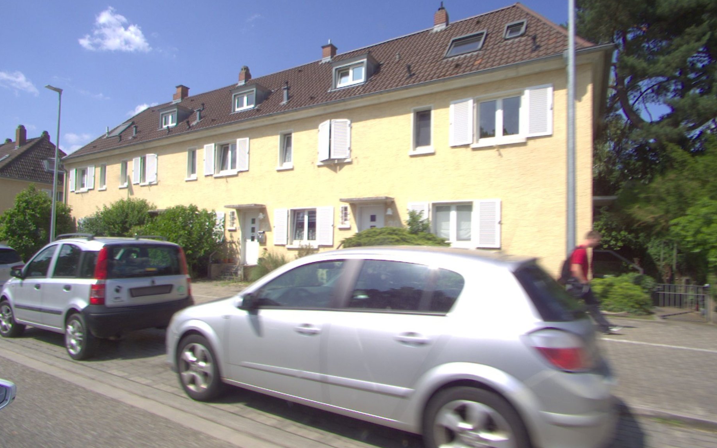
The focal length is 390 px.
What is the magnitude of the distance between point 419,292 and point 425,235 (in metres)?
7.11

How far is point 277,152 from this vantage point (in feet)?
49.9

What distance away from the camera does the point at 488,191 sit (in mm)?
11027

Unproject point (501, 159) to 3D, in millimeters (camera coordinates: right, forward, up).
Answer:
(4034, 10892, 1741)

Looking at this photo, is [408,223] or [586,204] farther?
[408,223]

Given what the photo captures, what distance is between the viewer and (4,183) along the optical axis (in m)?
29.1

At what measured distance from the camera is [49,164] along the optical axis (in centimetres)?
3243

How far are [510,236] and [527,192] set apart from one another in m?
1.21

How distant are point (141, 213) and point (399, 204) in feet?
41.2

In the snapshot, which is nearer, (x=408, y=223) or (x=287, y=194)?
(x=408, y=223)

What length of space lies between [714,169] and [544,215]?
359cm

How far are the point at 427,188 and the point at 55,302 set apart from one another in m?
9.48

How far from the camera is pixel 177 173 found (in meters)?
18.4

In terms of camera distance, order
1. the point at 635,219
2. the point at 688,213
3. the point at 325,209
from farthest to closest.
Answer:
the point at 325,209
the point at 635,219
the point at 688,213

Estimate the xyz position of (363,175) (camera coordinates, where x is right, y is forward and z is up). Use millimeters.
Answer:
(164, 13157, 1592)

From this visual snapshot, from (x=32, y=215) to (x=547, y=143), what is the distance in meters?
24.8

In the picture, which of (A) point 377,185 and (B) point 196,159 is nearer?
(A) point 377,185

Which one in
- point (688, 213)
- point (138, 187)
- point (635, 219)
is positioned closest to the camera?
point (688, 213)

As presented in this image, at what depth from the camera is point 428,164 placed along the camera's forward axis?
11996 mm

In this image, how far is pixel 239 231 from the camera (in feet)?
52.6

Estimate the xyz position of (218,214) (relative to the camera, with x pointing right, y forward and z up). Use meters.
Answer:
(-6.01, 16.58, 0.39)

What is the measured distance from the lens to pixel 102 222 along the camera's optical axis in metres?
18.2

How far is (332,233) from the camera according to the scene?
44.6ft
